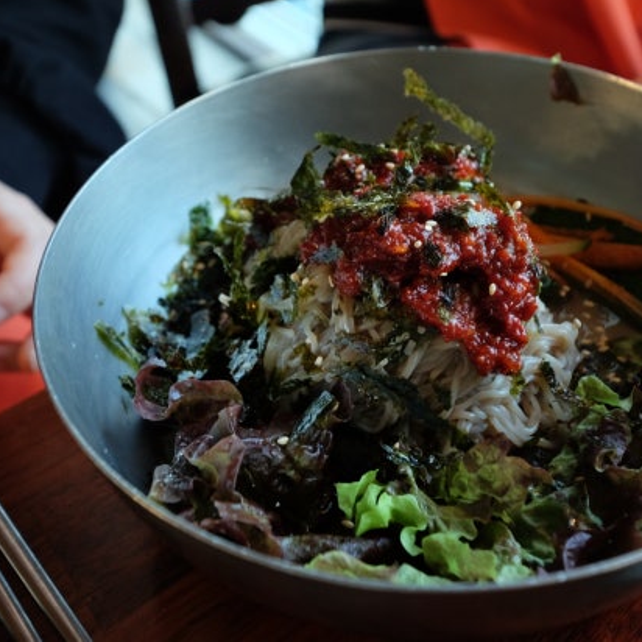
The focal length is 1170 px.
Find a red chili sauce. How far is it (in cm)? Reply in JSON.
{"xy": [435, 256], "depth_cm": 34.8}
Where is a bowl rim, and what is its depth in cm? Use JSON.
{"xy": [533, 583], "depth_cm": 26.0}
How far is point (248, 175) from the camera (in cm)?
42.8
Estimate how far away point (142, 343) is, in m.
0.373
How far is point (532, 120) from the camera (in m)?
0.434
